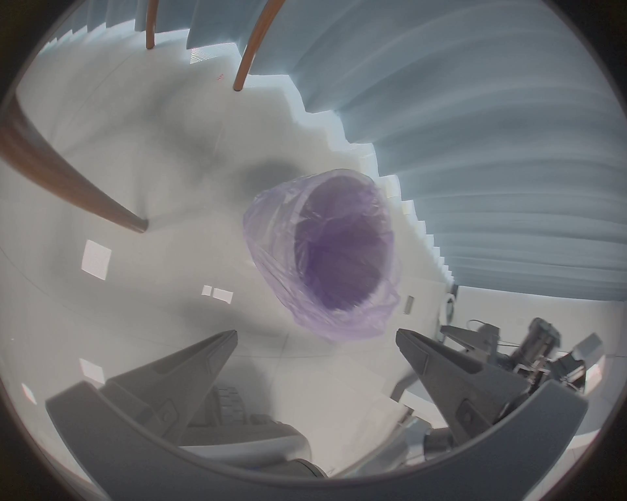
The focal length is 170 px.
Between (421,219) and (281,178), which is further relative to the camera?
(421,219)

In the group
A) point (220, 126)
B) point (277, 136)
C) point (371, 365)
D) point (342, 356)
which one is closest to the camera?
point (220, 126)

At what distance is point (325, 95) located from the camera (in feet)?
1.152

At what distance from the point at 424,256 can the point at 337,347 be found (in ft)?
2.792

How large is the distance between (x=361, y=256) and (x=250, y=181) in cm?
31.5

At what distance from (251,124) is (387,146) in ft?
1.539

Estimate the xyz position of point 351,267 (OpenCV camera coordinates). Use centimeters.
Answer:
(8.0, 3.3, 35.3)

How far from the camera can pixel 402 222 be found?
2.616 feet

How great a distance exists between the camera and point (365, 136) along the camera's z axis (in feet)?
1.511

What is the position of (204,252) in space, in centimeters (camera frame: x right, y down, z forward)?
(-23.9, 0.2, 33.3)

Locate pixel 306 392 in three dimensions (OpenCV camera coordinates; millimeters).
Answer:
(-27, 529, 523)

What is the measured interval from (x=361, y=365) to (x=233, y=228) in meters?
0.802

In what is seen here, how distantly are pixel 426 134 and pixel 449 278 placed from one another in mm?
1704

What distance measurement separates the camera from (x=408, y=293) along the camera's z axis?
35.59 inches

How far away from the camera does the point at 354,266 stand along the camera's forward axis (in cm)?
35.1

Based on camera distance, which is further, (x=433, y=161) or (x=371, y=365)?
(x=371, y=365)

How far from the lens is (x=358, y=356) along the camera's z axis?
0.677m

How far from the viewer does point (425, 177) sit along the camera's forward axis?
1.941 feet

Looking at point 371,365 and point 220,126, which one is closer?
point 220,126

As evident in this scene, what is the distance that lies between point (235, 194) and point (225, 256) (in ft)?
0.482

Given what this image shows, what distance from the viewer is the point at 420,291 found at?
102.0cm

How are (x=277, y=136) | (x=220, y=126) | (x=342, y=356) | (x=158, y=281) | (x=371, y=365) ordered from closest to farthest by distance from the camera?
(x=158, y=281)
(x=220, y=126)
(x=277, y=136)
(x=342, y=356)
(x=371, y=365)

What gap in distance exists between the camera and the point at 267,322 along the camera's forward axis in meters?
0.427
